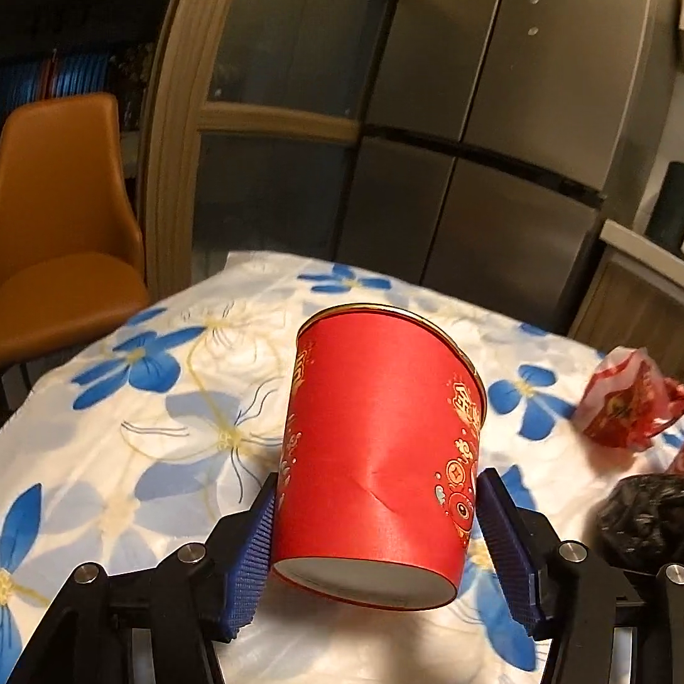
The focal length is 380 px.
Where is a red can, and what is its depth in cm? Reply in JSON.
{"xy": [379, 465], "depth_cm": 8.9}
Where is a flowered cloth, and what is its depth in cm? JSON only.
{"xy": [152, 436], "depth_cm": 16.4}
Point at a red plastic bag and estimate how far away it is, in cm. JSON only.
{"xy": [630, 402], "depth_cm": 21.8}
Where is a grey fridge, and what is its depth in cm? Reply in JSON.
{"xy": [514, 119], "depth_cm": 66.4}
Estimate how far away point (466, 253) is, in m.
0.88
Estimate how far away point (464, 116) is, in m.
0.74
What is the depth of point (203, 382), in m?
0.21
